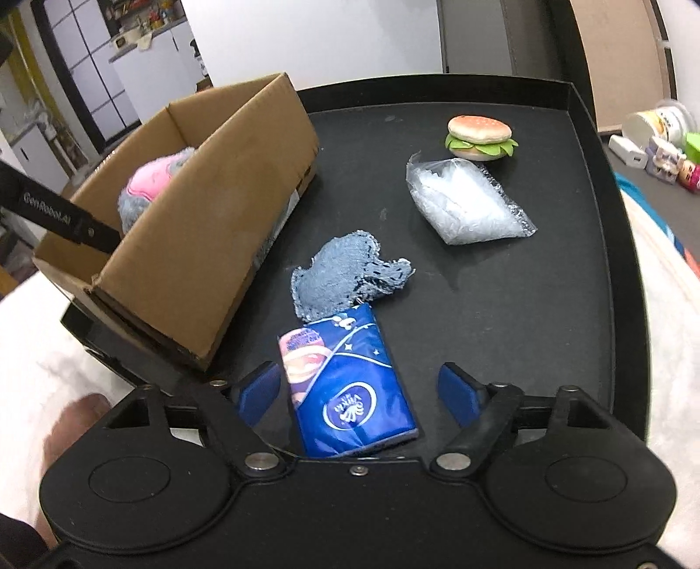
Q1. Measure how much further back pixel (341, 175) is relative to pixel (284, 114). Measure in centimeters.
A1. 6.3 cm

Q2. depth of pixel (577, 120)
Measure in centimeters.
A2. 22.2 cm

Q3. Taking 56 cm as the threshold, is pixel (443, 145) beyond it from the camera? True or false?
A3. false

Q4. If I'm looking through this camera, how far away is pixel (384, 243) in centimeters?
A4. 21.2 cm

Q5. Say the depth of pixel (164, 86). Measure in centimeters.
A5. 166.7 cm

